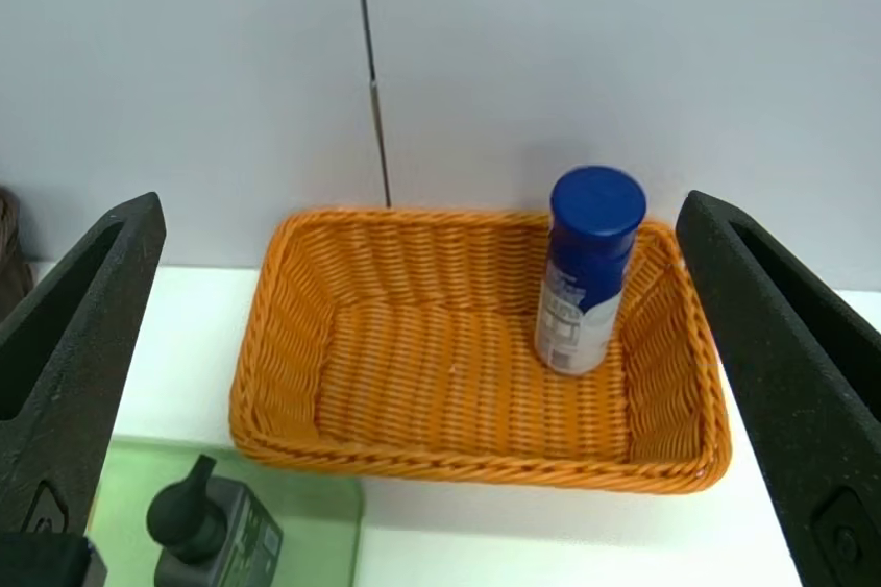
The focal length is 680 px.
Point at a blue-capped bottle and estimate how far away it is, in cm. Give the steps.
Location: (597, 200)
Edges: (548, 265), (624, 274)
Apparent size = sqrt((624 - 548)^2 + (274 - 265)^2) = 77 px
Actual size ≈ 4.2 cm
Depth = focal length * actual size / apparent size = 680 * 4.2 / 77 = 37.1 cm
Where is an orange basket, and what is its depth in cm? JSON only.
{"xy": [393, 383], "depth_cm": 50.8}
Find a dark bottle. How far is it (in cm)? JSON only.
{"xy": [213, 527], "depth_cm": 34.4}
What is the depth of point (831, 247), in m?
0.489
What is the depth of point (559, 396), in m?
0.487
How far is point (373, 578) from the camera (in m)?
0.436
